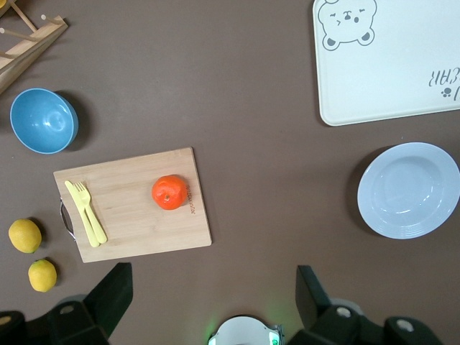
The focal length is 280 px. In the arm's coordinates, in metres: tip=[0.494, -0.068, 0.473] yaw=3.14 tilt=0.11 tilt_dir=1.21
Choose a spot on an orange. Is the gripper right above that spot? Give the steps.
Orange: pixel (169, 188)
Where the gripper would land: (236, 162)
Offset right in the picture ≈ -0.136 m
Offset up in the picture ≈ -0.043 m
Picture right, in the arm's axes = (cos(yaw), sin(yaw)) = (cos(3.14), sin(3.14)) = (-1.000, 0.002)
Picture up, in the arm's axes = (-sin(yaw), cos(yaw)) = (-0.002, -1.000)
Move = offset right · picture right + offset up · picture up = -0.136 · (-1.000, 0.002) + (-0.043) · (-0.002, -1.000) = (0.136, 0.043) m
Goal = tip + move = (0.494, -0.068) + (0.136, 0.043) = (0.630, -0.025) m
Distance to move = √(0.136² + 0.043²) = 0.143 m
Lined up (within 0.02 m)? 0.143 ≥ 0.02, so no
